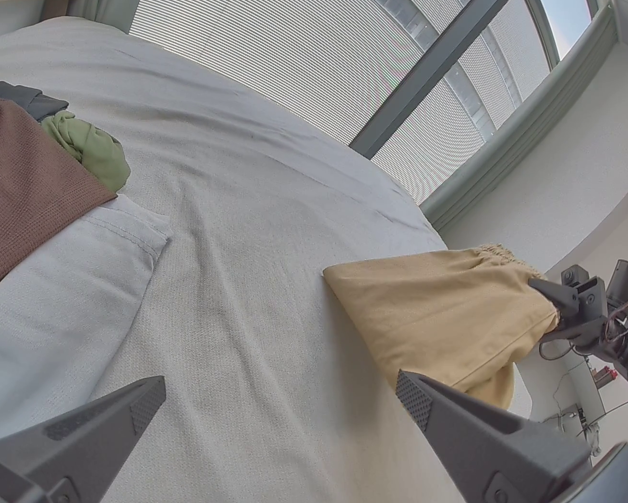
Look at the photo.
For this image, determine the depth of the point at <229, 438>. 160 millimeters
Give an estimate of the distance between the point at <234, 308> and the point at <479, 104>. 1868 millimeters
Estimate the camera's range to the point at <344, 329>. 330 millimeters
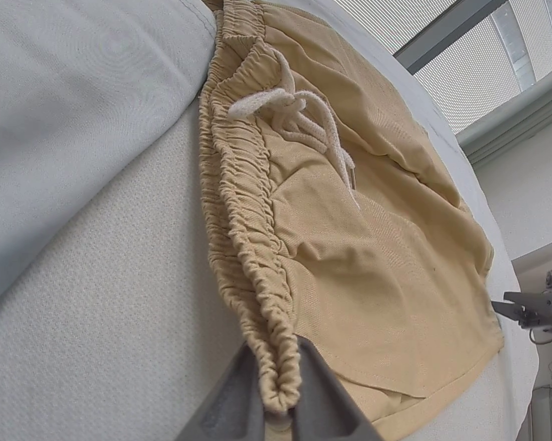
For this image, determine the depth of the point at <84, 99>. 75 millimeters
Give an estimate of the distance between the point at <456, 74> and the point at <486, 91>. 287 millimeters
Estimate the camera's range to the point at <456, 74>. 1155 millimeters
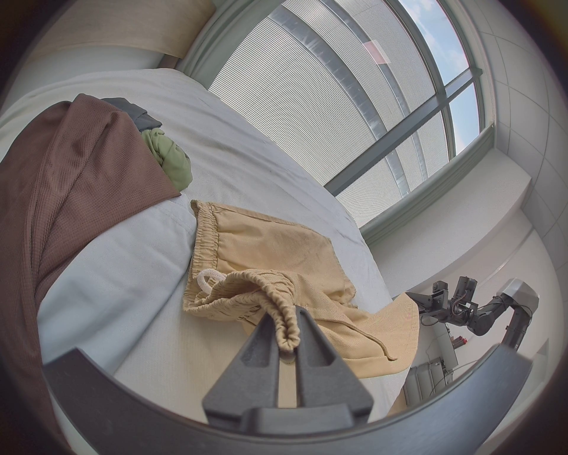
For this image, determine the depth of the point at <290, 194>. 566 millimeters
Give an estimate of the distance between the point at <247, 122> and the point at <370, 179>. 1229 millimeters
Estimate the camera's range to the point at <247, 122>. 785 millimeters
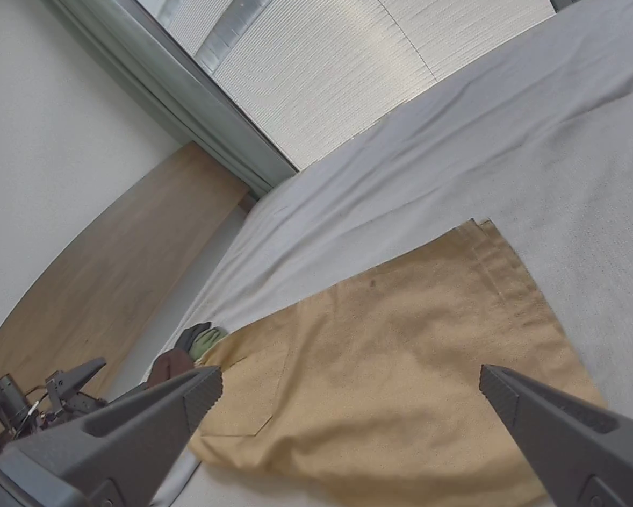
For this image, determine the depth of the point at <500, 309>. 192 millimeters
Give an estimate of the distance between the point at <279, 257> and the point at <191, 414>. 585 millimeters
Estimate the camera's range to the point at <496, 86>. 454 millimeters
